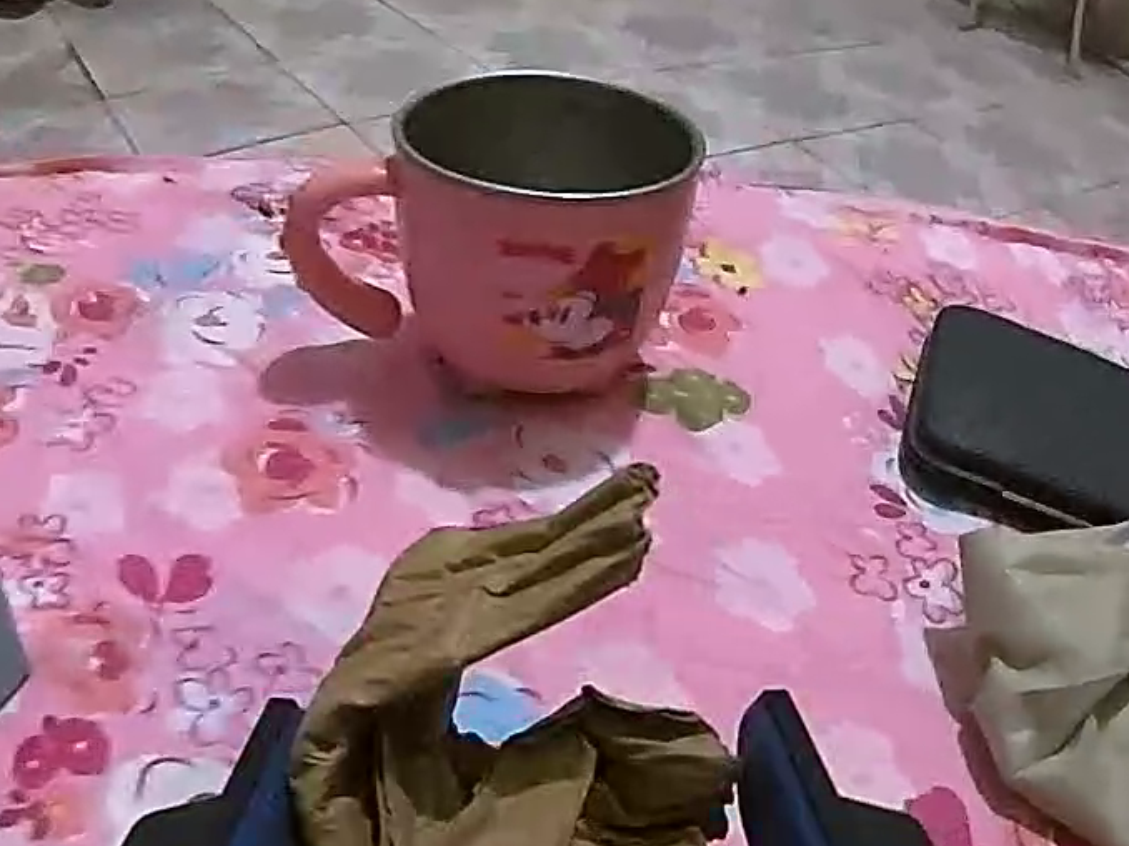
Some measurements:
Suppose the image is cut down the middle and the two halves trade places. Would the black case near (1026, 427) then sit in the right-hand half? no
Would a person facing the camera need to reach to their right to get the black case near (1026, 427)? no
